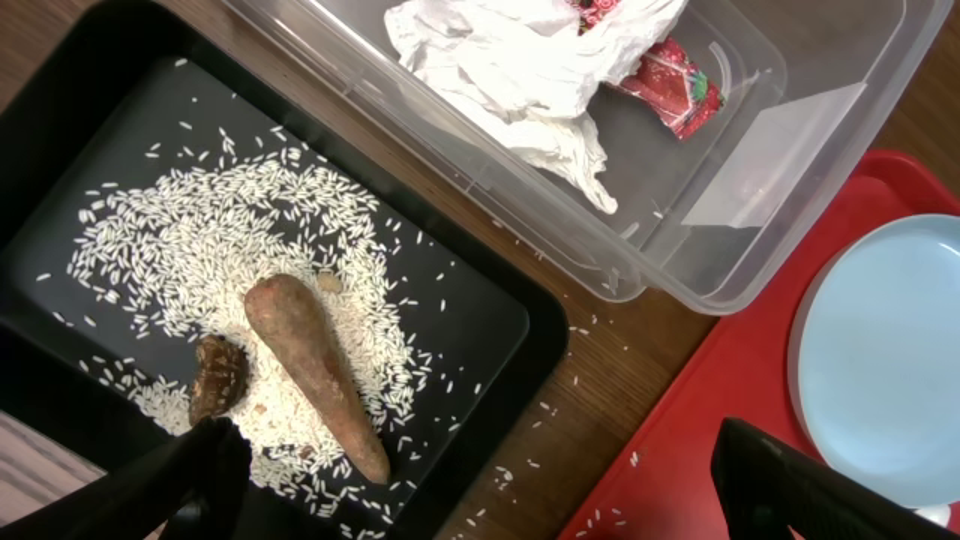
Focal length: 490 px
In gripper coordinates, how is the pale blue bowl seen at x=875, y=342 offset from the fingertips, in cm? right by 26, down by 11, forward by 19
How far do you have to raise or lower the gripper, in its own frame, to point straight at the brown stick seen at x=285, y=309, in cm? down by 5
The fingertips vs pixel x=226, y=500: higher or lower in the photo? higher
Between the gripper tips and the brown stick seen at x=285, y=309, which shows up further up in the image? the brown stick seen at x=285, y=309
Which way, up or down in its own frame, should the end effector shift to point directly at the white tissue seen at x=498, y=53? up
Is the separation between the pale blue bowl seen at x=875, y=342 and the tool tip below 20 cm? no
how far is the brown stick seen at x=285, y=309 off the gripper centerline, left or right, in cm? left by 9
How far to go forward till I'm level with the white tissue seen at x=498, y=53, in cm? 21
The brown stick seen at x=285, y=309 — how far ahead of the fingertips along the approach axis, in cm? 13
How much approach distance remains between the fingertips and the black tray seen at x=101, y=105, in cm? 19
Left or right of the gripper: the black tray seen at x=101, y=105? left
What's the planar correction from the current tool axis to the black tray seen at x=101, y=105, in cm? left by 19, up by 4
